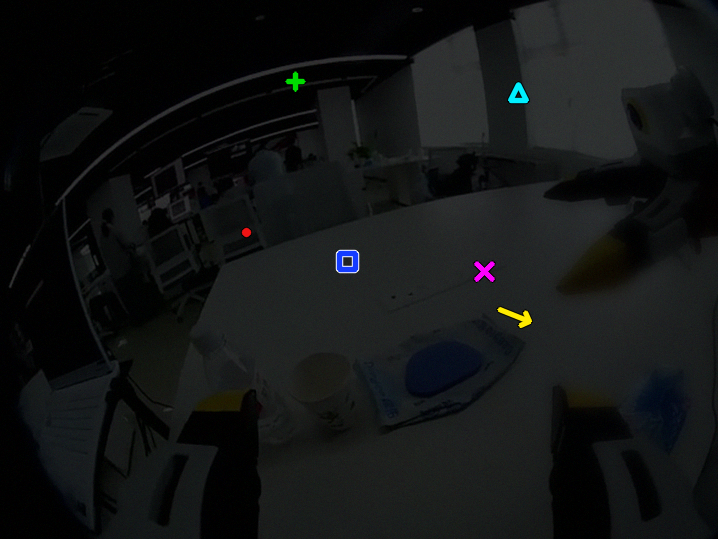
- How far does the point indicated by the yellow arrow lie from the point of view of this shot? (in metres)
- 0.35 meters
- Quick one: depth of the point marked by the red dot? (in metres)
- 2.24 meters
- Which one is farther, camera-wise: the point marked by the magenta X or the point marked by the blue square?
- The point marked by the blue square
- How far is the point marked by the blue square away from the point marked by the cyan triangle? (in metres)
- 2.79 meters
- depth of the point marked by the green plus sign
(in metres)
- 3.93 meters
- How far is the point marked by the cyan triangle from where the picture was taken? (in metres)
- 1.89 meters
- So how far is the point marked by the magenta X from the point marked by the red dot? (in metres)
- 2.20 meters
